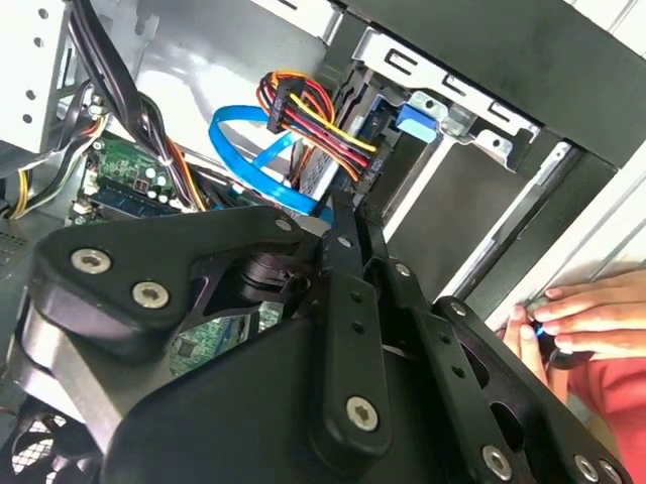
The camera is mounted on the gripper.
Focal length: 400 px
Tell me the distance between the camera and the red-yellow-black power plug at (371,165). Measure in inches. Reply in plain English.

Approximately 7.1in.

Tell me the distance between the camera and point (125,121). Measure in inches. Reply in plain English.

Approximately 8.5in.

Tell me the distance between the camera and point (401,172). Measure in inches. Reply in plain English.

Approximately 7.3in.

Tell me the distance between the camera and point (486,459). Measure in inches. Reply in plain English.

Approximately 2.5in.

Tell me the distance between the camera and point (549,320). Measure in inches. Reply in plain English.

Approximately 15.8in.

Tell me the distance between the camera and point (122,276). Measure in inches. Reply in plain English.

Approximately 2.7in.

